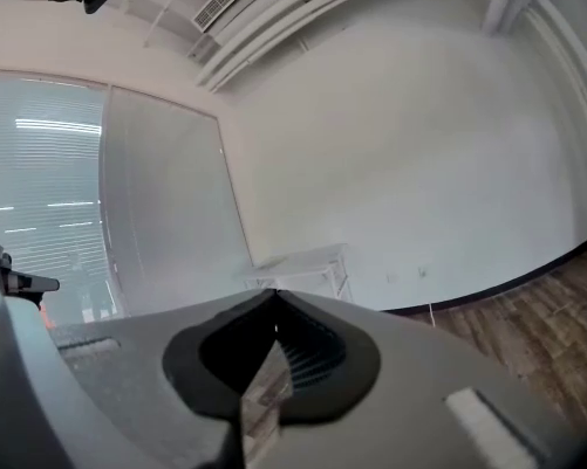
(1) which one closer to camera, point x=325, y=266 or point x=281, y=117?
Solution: point x=325, y=266
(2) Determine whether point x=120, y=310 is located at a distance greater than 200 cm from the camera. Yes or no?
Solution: no
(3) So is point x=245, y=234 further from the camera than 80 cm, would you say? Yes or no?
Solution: yes
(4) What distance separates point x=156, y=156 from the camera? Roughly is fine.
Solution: 93 cm
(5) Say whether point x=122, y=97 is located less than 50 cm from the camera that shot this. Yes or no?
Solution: no
